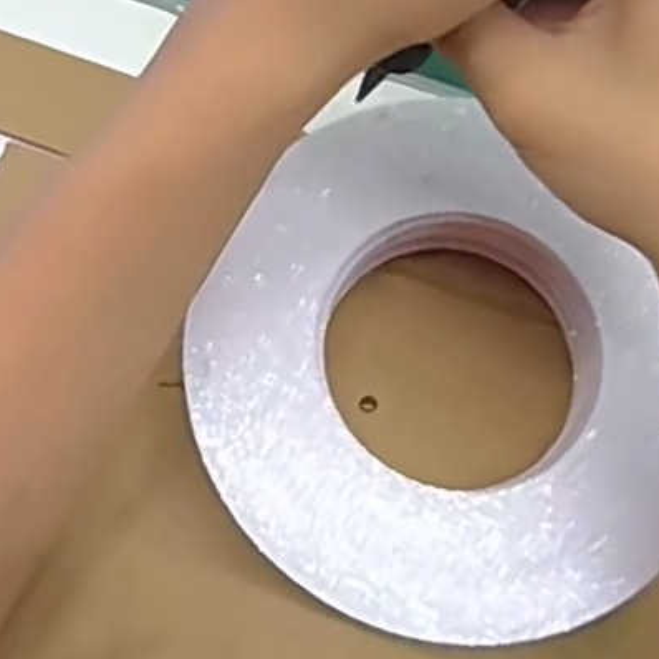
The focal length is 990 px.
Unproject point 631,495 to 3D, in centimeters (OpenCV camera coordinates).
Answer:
(10.3, 5.6, 35.4)

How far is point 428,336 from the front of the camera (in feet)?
1.401

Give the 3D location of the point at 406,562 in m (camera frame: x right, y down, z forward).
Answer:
(0.025, 0.077, 0.347)

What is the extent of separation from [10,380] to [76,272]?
0.148ft

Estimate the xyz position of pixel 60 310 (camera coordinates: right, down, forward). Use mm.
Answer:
(-81, -6, 297)

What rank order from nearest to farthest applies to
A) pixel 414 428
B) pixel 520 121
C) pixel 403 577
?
1. pixel 520 121
2. pixel 403 577
3. pixel 414 428

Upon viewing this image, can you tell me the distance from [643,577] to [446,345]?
12.3 cm

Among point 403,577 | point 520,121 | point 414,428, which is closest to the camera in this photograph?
point 520,121

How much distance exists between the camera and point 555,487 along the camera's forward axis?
35.2cm

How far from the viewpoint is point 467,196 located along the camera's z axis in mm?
371

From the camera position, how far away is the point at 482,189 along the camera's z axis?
371mm

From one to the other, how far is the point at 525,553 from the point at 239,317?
0.127 metres

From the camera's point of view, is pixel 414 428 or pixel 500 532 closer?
pixel 500 532

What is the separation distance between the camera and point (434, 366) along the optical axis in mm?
425

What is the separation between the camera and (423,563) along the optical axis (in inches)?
13.64

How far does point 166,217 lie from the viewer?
11.24 inches

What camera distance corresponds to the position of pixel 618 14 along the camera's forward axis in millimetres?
243

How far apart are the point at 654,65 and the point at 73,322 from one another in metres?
0.180

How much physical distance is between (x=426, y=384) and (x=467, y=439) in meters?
0.028

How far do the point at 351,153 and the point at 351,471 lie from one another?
0.386ft

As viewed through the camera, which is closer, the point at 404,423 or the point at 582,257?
the point at 582,257

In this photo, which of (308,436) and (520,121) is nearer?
(520,121)

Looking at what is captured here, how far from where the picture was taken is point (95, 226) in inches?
10.98
